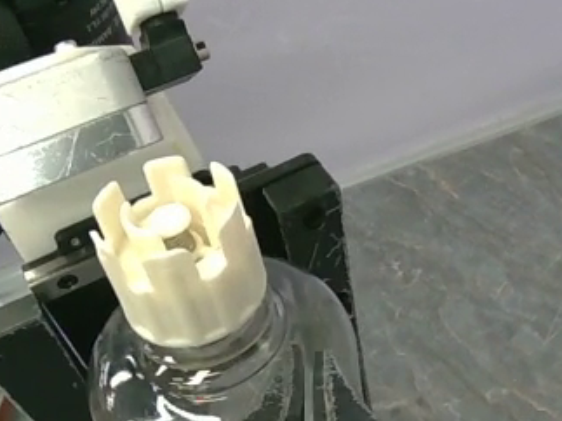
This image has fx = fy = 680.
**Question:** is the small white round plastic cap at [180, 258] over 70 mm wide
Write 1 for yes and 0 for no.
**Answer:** 0

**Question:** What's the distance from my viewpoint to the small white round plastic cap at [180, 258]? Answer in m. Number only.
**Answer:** 0.127

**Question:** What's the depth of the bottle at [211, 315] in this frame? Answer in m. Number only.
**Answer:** 0.136

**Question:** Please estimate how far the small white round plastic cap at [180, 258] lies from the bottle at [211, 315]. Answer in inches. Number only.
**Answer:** 0.6

